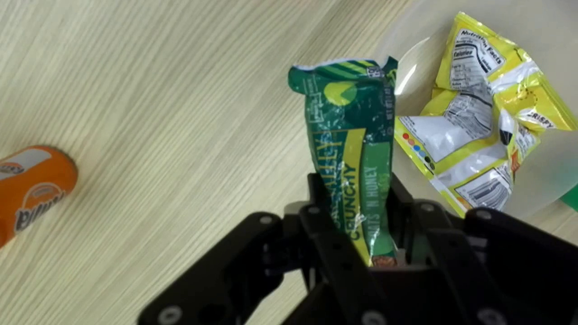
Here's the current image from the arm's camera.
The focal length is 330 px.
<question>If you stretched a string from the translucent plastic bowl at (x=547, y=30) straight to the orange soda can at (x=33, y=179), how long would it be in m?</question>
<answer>0.457</answer>
